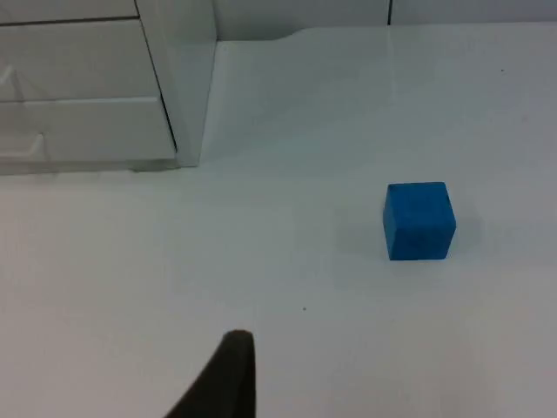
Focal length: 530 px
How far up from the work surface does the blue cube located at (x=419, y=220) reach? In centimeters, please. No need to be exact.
5 cm
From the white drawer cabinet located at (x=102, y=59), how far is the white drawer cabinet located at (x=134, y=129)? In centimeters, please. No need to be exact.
7 cm
